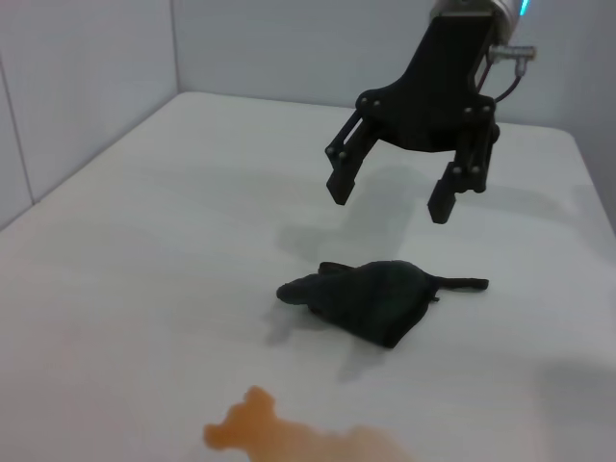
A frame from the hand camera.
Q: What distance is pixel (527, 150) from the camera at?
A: around 80 centimetres
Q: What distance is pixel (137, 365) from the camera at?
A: around 43 centimetres
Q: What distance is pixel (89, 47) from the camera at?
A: around 68 centimetres
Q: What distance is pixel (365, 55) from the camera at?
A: around 87 centimetres
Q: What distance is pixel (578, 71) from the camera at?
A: around 83 centimetres
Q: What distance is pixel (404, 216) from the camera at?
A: around 64 centimetres
